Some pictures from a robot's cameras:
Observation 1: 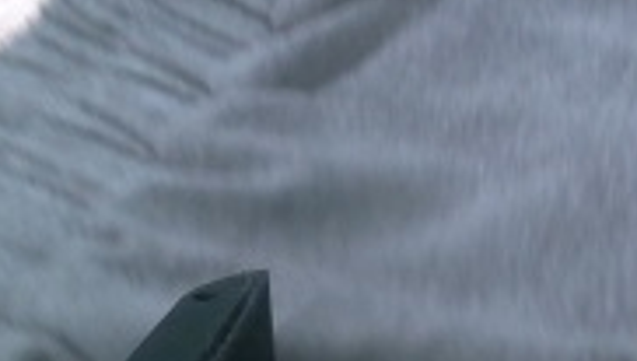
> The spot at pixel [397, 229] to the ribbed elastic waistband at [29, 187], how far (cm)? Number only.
8.0
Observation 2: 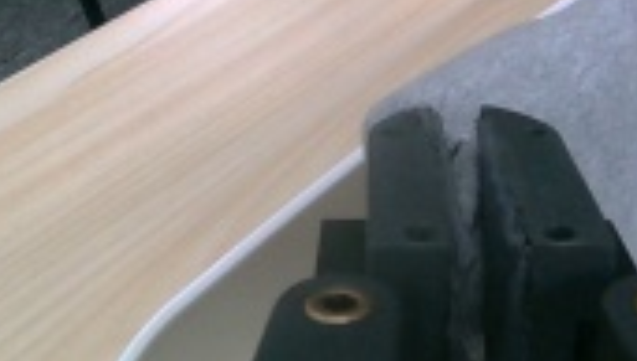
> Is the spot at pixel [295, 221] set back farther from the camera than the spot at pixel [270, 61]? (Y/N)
N
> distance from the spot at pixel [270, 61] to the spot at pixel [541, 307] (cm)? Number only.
23.7
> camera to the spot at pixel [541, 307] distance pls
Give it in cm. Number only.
7.9
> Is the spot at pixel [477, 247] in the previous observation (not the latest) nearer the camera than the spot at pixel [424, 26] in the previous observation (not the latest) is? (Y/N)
Y
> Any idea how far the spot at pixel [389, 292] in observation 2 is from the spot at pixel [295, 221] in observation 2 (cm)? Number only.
9.4
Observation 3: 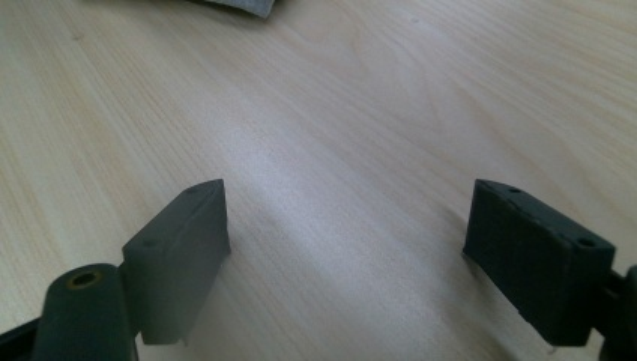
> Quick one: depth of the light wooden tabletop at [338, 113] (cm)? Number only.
13.0
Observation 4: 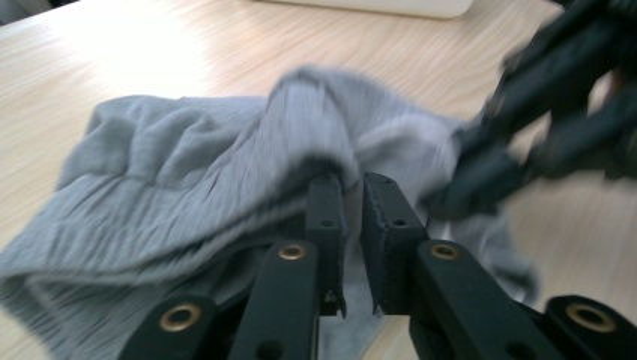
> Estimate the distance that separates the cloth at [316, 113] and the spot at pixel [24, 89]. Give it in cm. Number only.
26.2
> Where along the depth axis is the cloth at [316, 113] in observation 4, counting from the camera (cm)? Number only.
13.1
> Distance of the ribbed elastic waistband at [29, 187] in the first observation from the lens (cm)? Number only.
17.5
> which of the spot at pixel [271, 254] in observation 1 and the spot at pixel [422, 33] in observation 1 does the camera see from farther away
spot at pixel [422, 33] in observation 1
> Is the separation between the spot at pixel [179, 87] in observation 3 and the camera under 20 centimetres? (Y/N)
Y
